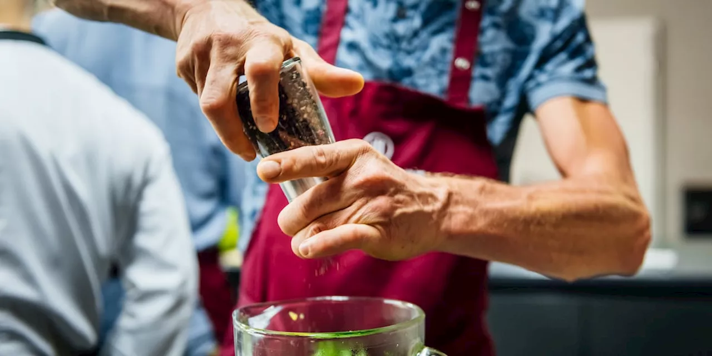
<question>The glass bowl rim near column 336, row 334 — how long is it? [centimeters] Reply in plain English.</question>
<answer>Measured along its longest side, the glass bowl rim near column 336, row 334 is about 17.0 cm.</answer>
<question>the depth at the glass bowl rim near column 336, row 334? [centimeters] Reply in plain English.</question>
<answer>The distance between the lens and the glass bowl rim near column 336, row 334 is 83.4 cm.</answer>
